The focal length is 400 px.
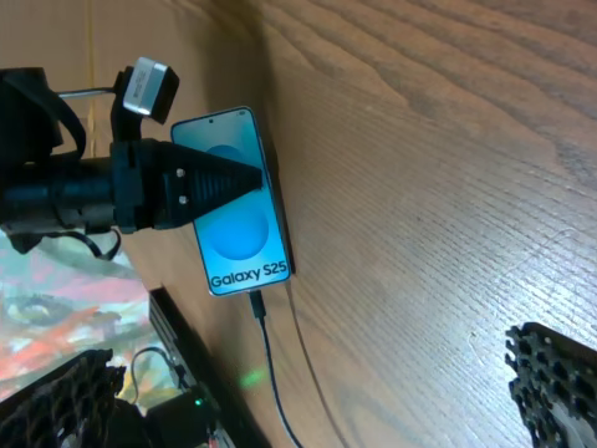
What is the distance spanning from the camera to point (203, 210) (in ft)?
1.015

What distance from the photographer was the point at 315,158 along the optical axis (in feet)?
0.954

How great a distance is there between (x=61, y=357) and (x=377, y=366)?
3.439ft

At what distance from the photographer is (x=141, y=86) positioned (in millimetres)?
299

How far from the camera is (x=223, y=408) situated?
1.518ft

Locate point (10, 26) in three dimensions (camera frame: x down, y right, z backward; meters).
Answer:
(-0.310, -0.452, -0.624)

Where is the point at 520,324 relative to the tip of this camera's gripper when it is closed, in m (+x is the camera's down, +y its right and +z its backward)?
(0.014, 0.108, -0.100)

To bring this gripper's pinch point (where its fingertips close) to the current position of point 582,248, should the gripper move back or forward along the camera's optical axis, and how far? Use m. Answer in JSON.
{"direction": "forward", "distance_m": 0.074}

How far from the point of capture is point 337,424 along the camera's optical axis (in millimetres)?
326

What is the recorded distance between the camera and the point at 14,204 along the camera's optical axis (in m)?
0.292

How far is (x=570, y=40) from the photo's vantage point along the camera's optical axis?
0.159 metres

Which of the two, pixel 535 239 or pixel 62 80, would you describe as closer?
pixel 535 239

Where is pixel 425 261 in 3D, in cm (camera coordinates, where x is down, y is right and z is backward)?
(2.2, 7.3, -23.2)

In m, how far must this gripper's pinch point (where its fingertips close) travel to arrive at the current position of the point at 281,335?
0.283

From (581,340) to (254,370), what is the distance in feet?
1.044

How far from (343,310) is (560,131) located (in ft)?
0.592

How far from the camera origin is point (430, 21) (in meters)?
0.203

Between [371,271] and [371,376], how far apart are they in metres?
0.078

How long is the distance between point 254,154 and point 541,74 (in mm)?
206

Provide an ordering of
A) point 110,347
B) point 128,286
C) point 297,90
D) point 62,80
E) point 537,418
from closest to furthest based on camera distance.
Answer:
point 537,418, point 297,90, point 62,80, point 128,286, point 110,347

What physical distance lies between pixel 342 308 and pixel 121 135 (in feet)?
0.704

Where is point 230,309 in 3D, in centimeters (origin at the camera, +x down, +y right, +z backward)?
(9.4, -7.4, -44.4)

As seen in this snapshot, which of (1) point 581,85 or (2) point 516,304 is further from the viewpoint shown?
(2) point 516,304

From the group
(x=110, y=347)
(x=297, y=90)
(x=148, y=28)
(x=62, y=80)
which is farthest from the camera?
(x=110, y=347)

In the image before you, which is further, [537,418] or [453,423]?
[453,423]

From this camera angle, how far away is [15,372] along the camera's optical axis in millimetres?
984

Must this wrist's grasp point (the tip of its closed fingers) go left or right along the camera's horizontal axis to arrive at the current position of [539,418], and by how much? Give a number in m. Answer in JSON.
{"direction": "right", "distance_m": 0.045}
